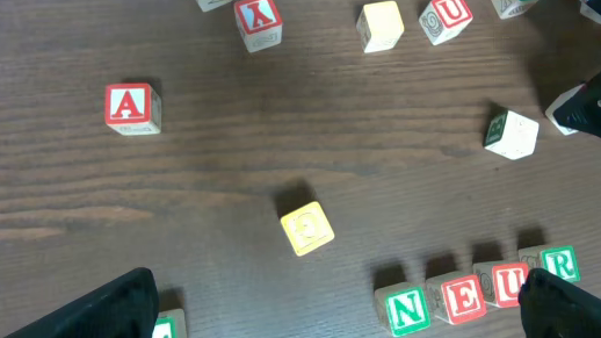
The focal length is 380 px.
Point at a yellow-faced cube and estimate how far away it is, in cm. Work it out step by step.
Location: (308, 230)
Edge pixels: (298, 209), (317, 247)
Span in pixels = √((317 - 298)² + (247 - 209)²) = 42 px
Real span ≈ 3.0 cm
Depth = focal length × real span / span in pixels = 380 × 3.0 / 42 = 27.1 cm
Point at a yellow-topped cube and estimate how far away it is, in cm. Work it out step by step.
Location: (381, 27)
Edge pixels: (375, 4), (384, 49)
Span in pixels = √((384 - 375)² + (49 - 4)²) = 46 px
Real span ≈ 3.9 cm
Depth = focal length × real span / span in pixels = 380 × 3.9 / 46 = 32.2 cm
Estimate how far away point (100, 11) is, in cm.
30.6
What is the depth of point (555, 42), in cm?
37.6
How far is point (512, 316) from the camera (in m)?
0.313
